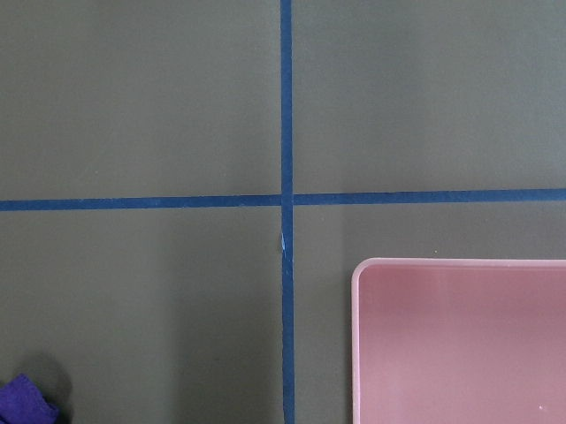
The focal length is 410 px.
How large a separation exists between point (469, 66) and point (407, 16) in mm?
72

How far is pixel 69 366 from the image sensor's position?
14.55 inches

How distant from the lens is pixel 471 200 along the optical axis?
0.352 metres

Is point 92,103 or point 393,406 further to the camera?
point 92,103

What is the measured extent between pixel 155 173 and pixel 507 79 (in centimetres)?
32.5

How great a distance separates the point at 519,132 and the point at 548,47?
0.266 ft

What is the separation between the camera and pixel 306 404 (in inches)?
13.78

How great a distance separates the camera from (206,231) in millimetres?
369

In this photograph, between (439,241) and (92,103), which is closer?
(439,241)

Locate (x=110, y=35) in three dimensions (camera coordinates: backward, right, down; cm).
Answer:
(-39.0, -16.6, -16.8)

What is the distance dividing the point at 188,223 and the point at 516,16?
34.6 cm

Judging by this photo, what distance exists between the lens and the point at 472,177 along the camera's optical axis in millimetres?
353

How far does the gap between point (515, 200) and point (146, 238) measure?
32.5cm

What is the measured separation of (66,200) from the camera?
1.252ft

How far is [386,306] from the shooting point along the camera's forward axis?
34.8cm

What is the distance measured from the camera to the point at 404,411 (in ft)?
1.111

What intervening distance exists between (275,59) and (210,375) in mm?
290

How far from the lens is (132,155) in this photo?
1.246 feet

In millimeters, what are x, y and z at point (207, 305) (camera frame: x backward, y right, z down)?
(-364, -68, 84)

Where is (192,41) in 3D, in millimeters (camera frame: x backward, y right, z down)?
(-383, -86, -159)

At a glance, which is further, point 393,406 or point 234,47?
point 234,47
